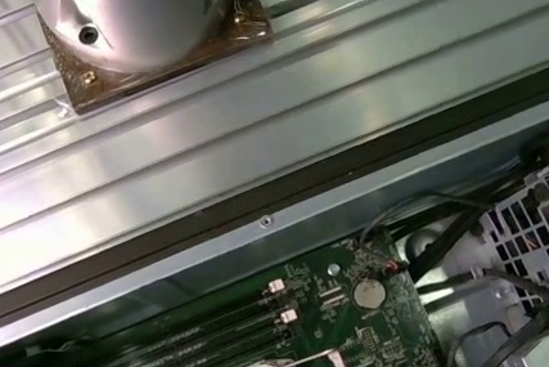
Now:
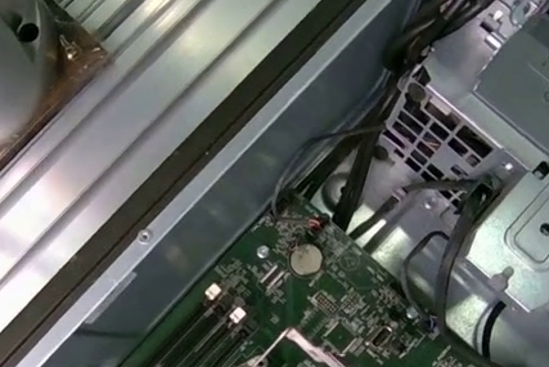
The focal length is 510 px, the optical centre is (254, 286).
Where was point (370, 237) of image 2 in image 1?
[433, 299]
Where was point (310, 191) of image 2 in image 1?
[398, 234]
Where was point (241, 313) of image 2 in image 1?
[292, 315]
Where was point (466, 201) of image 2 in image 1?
[541, 308]
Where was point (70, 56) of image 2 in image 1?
[237, 19]
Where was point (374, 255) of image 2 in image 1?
[430, 317]
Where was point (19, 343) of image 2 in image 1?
[121, 264]
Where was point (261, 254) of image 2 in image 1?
[331, 271]
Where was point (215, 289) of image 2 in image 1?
[279, 284]
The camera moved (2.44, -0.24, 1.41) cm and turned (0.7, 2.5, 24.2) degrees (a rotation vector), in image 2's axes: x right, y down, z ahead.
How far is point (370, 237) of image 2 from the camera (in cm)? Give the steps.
In image 1: (433, 299)
Lens distortion: small
Without the rotation = (433, 299) rotated by (-0.7, -2.5, -24.2) degrees = (400, 236)
Parallax in x = 400 - 370 = 30 px
Pixels from centre = 400 - 254 = 146 px
Depth = (focal length * move right - pixels from centre * move ahead) / parallax = (510 * 2.44 - 146 * 1.41) / 30 = (1244.4 - 205.86) / 30 = 1038.54 / 30 = 34.6 cm
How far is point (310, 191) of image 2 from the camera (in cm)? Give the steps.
In image 1: (398, 234)
Lens distortion: small
Without the rotation = (398, 234) rotated by (-0.7, -2.5, -24.2) degrees = (343, 191)
Parallax in x = 343 - 310 = 33 px
Pixels from centre = 343 - 254 = 89 px
Depth = (focal length * move right - pixels from centre * move ahead) / parallax = (510 * 2.44 - 89 * 1.41) / 33 = (1244.4 - 125.49) / 33 = 1118.91 / 33 = 33.9 cm
